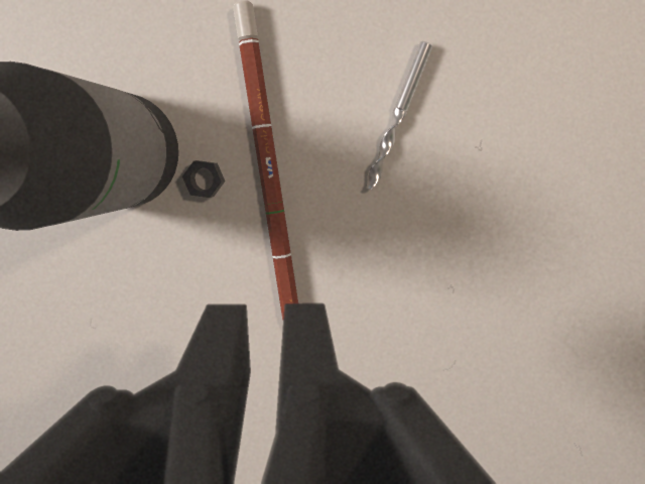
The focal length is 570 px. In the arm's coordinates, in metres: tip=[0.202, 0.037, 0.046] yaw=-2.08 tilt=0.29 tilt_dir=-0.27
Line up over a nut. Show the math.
Nut: pixel (191, 178)
Where the gripper would land: (301, 264)
Error right in the picture ≈ -0.040 m
Error up in the picture ≈ 0.033 m
Picture right, in the arm's axes = (cos(yaw), sin(yaw)) = (cos(-2.08), sin(-2.08)) = (-0.487, -0.873)
Picture up, in the arm's axes = (-sin(yaw), cos(yaw)) = (0.873, -0.487)
Move = error right * picture right + error up * picture up = -0.040 * (-0.487, -0.873) + 0.033 * (0.873, -0.487) = (0.048, 0.019) m
New position = tip + move = (0.202, 0.037) + (0.048, 0.019) = (0.250, 0.056) m
Distance to move = sqrt(0.048^2 + 0.019^2) = 0.052 m
Lined up before moving (within 0.02 m)? 0.052 >= 0.02, so no
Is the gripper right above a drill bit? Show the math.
Drill bit: pixel (400, 110)
Where the gripper would land: (301, 264)
Error right in the picture ≈ 0.037 m
Error up in the picture ≈ 0.057 m
Picture right, in the arm's axes = (cos(yaw), sin(yaw)) = (cos(-2.08), sin(-2.08)) = (-0.487, -0.873)
Picture up, in the arm's axes = (-sin(yaw), cos(yaw)) = (0.873, -0.487)
Move = error right * picture right + error up * picture up = 0.037 * (-0.487, -0.873) + 0.057 * (0.873, -0.487) = (0.032, -0.060) m
New position = tip + move = (0.202, 0.037) + (0.032, -0.060) = (0.234, -0.023) m
Distance to move = sqrt(0.032^2 + (-0.060)^2) = 0.068 m
Lined up (within 0.02 m)? 0.068 >= 0.02, so no
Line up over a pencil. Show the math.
Pencil: pixel (265, 151)
Where the gripper would land: (301, 264)
Error right in the picture ≈ -0.012 m
Error up in the picture ≈ 0.042 m
Picture right, in the arm's axes = (cos(yaw), sin(yaw)) = (cos(-2.08), sin(-2.08)) = (-0.487, -0.873)
Picture up, in the arm's axes = (-sin(yaw), cos(yaw)) = (0.873, -0.487)
Move = error right * picture right + error up * picture up = -0.012 * (-0.487, -0.873) + 0.042 * (0.873, -0.487) = (0.043, -0.010) m
New position = tip + move = (0.202, 0.037) + (0.043, -0.010) = (0.245, 0.027) m
Distance to move = sqrt(0.043^2 + (-0.010)^2) = 0.044 m
Lined up before moving (within 0.02 m)? 0.044 >= 0.02, so no
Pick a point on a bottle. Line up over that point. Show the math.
Bottle: pixel (77, 148)
Where the gripper would land: (301, 264)
Error right in the picture ≈ -0.048 m
Error up in the picture ≈ 0.043 m
Picture right, in the arm's axes = (cos(yaw), sin(yaw)) = (cos(-2.08), sin(-2.08)) = (-0.487, -0.873)
Picture up, in the arm's axes = (-sin(yaw), cos(yaw)) = (0.873, -0.487)
Move = error right * picture right + error up * picture up = -0.048 * (-0.487, -0.873) + 0.043 * (0.873, -0.487) = (0.061, 0.021) m
New position = tip + move = (0.202, 0.037) + (0.061, 0.021) = (0.263, 0.058) m
Distance to move = sqrt(0.061^2 + 0.021^2) = 0.065 m
Lined up before moving (within 0.02 m)? 0.065 >= 0.02, so no
